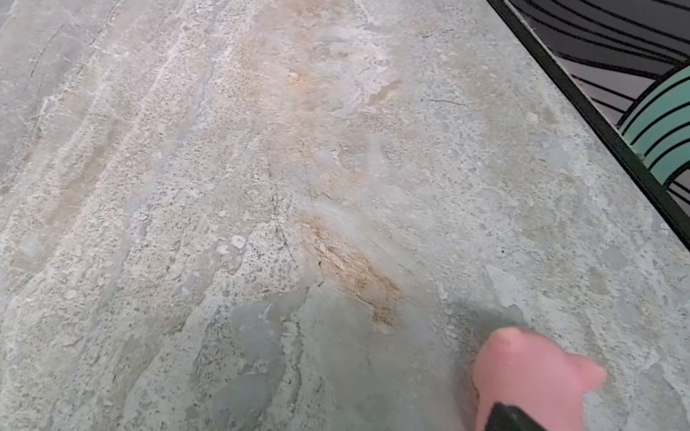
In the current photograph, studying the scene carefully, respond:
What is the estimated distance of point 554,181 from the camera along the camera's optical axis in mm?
262

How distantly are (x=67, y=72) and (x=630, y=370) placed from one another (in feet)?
0.929

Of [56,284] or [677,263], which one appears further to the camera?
[677,263]

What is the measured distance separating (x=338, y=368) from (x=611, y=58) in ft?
0.942

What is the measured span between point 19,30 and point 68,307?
0.591 ft

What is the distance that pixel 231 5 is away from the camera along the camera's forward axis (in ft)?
0.981

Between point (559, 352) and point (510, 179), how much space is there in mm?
97

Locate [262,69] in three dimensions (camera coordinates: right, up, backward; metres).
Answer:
(-0.048, 0.078, -0.271)

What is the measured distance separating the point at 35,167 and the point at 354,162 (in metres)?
0.153

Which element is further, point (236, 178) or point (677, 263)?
point (677, 263)

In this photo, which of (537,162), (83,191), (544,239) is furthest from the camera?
(537,162)

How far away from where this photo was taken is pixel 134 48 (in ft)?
0.854

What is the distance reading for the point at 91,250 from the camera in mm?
190

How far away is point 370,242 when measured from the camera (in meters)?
0.221

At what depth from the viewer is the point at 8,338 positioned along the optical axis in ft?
0.539

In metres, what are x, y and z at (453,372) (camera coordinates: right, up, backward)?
(0.036, -0.052, -0.197)

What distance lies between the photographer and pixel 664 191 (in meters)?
0.343

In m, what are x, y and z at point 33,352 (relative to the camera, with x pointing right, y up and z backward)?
(-0.113, -0.048, -0.164)

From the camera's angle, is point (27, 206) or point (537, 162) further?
point (537, 162)

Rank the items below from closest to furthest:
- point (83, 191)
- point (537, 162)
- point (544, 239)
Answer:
point (83, 191)
point (544, 239)
point (537, 162)

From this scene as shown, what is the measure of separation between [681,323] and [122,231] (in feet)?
0.741

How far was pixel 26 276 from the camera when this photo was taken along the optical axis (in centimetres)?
17.7

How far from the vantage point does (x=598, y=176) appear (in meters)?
0.268
